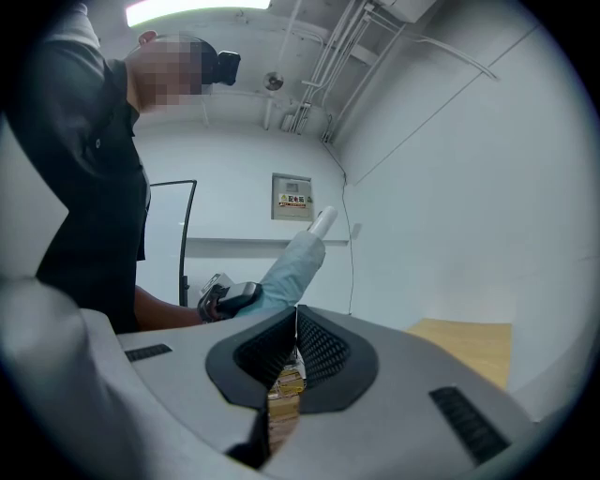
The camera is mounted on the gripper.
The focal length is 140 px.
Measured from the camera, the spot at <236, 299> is 176 millimetres away.
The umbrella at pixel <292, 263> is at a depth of 189 millimetres.
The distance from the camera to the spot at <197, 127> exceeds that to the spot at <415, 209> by 424 millimetres.
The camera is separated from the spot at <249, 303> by 168 millimetres.
